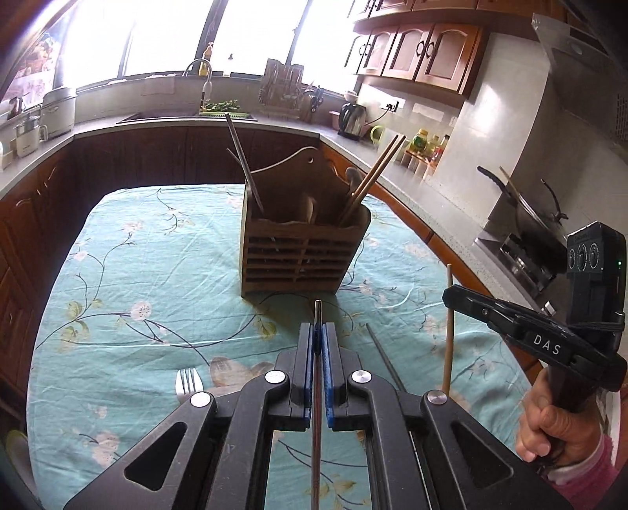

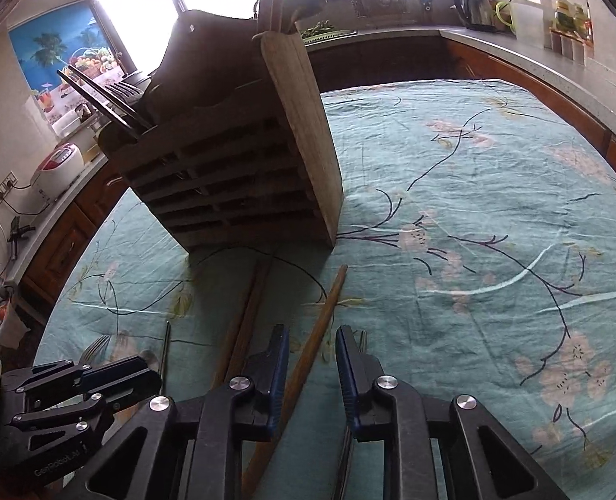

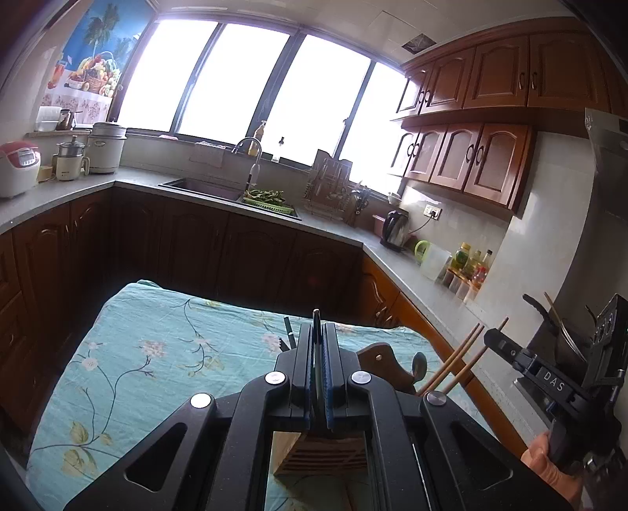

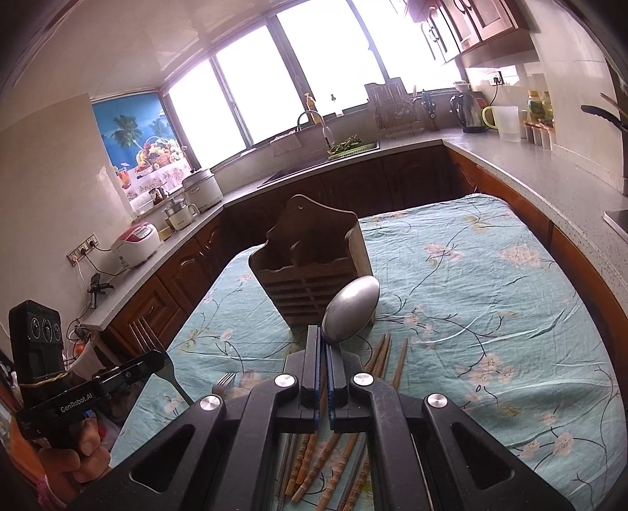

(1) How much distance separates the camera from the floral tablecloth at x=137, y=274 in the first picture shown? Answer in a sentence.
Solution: From where the picture was taken, the floral tablecloth at x=137, y=274 in the first picture shown is about 27.2 cm away.
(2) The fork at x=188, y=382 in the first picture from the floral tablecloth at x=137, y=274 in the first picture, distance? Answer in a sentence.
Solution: Between the fork at x=188, y=382 in the first picture and the floral tablecloth at x=137, y=274 in the first picture, the distance is 18.1 cm.
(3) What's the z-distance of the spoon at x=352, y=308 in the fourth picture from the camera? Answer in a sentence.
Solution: The spoon at x=352, y=308 in the fourth picture lies at roughly 10.5 cm from the camera.
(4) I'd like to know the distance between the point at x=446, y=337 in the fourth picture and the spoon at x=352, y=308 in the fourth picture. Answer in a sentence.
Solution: A straight line from the point at x=446, y=337 in the fourth picture to the spoon at x=352, y=308 in the fourth picture would be 22.5 cm long.
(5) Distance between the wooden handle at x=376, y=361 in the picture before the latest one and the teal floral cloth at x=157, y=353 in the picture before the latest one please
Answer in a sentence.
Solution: The teal floral cloth at x=157, y=353 in the picture before the latest one lies at a distance from the wooden handle at x=376, y=361 in the picture before the latest one of about 30.6 cm.
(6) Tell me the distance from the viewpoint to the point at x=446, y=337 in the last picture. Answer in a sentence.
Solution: The depth of the point at x=446, y=337 in the last picture is 26.4 cm.
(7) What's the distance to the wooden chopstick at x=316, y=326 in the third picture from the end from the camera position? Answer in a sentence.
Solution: In camera coordinates, the wooden chopstick at x=316, y=326 in the third picture from the end has a depth of 14.4 cm.
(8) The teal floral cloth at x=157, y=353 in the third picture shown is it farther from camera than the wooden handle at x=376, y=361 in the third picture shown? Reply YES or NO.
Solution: YES
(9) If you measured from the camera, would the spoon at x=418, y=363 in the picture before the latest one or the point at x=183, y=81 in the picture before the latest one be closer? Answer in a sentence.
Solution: Between the point at x=183, y=81 in the picture before the latest one and the spoon at x=418, y=363 in the picture before the latest one, the nearer to the camera turns out to be the spoon at x=418, y=363 in the picture before the latest one.
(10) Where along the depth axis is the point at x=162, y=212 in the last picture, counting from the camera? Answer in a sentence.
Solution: The camera is separated from the point at x=162, y=212 in the last picture by 158.1 cm.
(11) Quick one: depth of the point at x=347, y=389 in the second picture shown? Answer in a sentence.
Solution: Seen from the camera, the point at x=347, y=389 in the second picture shown lies at a depth of 7.8 cm.
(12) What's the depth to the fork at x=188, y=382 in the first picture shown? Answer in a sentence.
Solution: The fork at x=188, y=382 in the first picture shown is at a depth of 19.6 cm.
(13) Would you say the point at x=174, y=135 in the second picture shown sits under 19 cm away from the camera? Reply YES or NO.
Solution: YES
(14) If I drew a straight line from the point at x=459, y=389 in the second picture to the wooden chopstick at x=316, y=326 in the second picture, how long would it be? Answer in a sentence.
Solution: distance from the point at x=459, y=389 in the second picture to the wooden chopstick at x=316, y=326 in the second picture is roughly 8.4 cm
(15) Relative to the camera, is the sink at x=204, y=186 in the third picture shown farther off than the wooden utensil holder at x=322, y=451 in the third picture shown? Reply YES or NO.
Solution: YES
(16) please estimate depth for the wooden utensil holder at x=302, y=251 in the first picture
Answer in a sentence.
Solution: The wooden utensil holder at x=302, y=251 in the first picture has a depth from the camera of 28.6 cm.
